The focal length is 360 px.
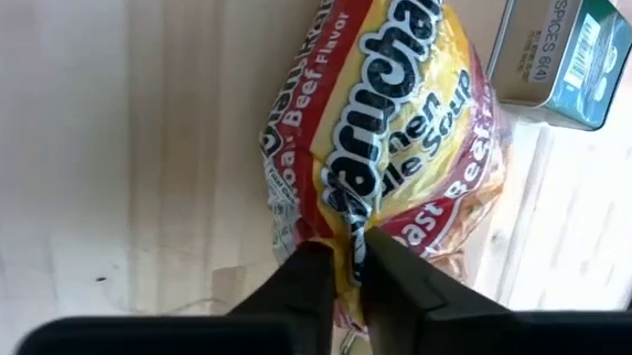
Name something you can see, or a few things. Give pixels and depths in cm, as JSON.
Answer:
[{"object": "green spice tin", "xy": [564, 52], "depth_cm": 15.7}, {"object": "ramen noodle packet", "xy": [381, 140], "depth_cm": 9.4}]

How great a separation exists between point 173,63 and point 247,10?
0.088 feet

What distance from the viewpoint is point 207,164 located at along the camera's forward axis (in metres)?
0.113

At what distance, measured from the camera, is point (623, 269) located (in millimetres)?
434

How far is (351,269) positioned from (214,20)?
0.256ft

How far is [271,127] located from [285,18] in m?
0.038

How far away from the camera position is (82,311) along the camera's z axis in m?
0.104

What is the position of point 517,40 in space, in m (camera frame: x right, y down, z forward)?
(0.096, -0.065, 0.171)

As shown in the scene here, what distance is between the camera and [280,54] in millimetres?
116

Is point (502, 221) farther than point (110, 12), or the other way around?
point (502, 221)

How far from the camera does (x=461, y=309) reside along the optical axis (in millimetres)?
60

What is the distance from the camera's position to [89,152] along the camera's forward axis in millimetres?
94

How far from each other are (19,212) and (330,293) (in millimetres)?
81

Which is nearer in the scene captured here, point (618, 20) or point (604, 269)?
point (618, 20)

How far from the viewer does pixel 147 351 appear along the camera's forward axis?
0.036 metres

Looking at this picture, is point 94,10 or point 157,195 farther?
point 157,195

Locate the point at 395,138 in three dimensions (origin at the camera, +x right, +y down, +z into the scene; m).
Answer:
(0.021, -0.010, 0.096)

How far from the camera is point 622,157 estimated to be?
32.1 cm
